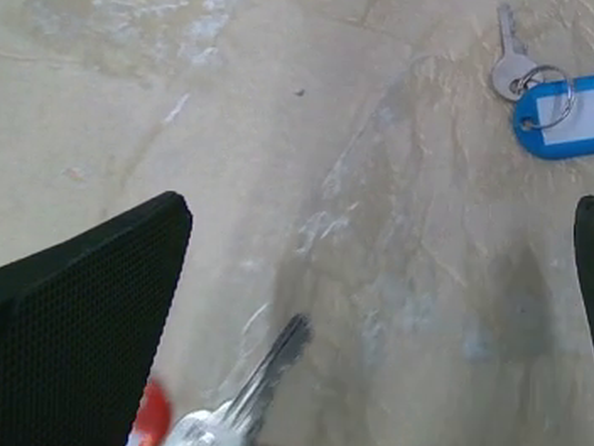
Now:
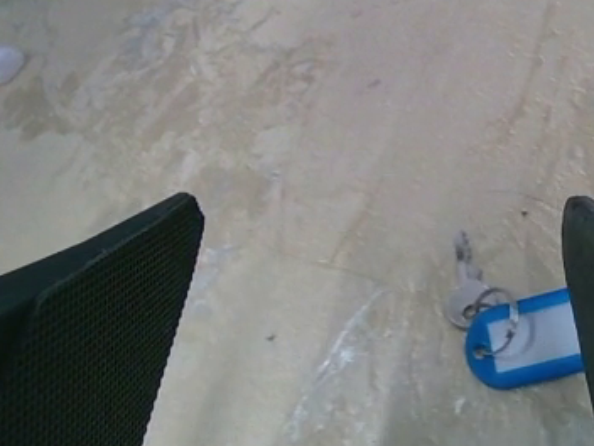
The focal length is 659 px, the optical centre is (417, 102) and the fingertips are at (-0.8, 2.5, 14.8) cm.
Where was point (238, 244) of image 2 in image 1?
out of view
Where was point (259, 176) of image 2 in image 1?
out of view
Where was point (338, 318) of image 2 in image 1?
[374, 79]
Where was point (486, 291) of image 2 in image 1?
[535, 68]
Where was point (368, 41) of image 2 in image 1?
out of view
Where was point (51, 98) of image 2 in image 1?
out of view
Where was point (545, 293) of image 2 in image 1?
out of view
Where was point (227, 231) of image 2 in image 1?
out of view
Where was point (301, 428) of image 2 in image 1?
[342, 181]
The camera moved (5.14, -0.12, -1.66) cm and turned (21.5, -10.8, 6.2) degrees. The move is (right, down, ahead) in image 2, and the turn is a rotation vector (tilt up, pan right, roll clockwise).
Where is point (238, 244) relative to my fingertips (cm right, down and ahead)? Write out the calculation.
Match in image 1: out of view, so can't triangulate
Depth by eye ≈ 23.5 cm
Right of the camera = (x − centre x) × depth ÷ focal length = (238 − 417) × 23.5 ÷ 659 = -6.4 cm
Down from the camera = (y − centre y) × depth ÷ focal length = (244 − 102) × 23.5 ÷ 659 = 5.1 cm
Offset = (right, down, depth) − fingertips = (-6.4, 5.1, 23.5) − (-0.8, 2.5, 14.8) = (-5.6, 2.6, 8.7) cm
Is that point where the fingertips would close? no
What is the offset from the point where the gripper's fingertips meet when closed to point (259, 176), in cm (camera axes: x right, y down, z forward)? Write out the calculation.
Match in image 1: out of view, so can't triangulate
Depth by eye ≈ 25.4 cm
Right of the camera = (x − centre x) × depth ÷ focal length = (259 − 417) × 25.4 ÷ 659 = -6.1 cm
Down from the camera = (y − centre y) × depth ÷ focal length = (176 − 102) × 25.4 ÷ 659 = 2.9 cm
Offset = (right, down, depth) − fingertips = (-6.1, 2.9, 25.4) − (-0.8, 2.5, 14.8) = (-5.3, 0.4, 10.6) cm
Is that point where the fingertips would close? no
